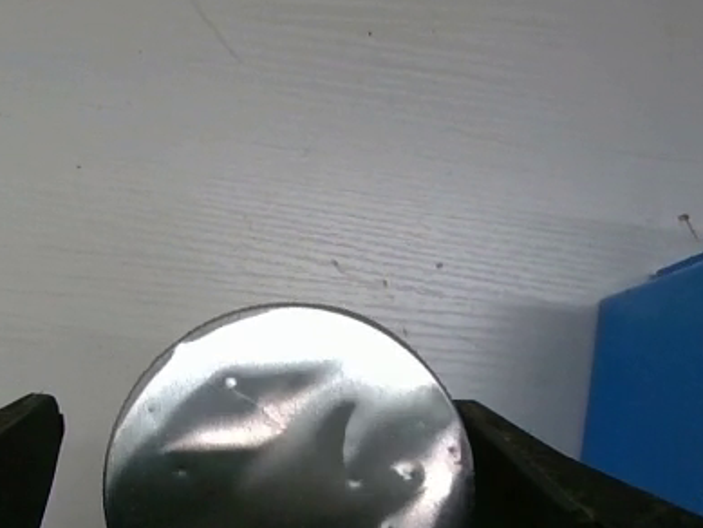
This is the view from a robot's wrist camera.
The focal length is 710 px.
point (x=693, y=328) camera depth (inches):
7.5
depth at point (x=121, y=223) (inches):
10.2
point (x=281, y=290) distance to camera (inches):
10.1
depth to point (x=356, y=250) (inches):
10.3
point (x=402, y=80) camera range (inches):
10.7
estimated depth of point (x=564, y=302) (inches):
10.3
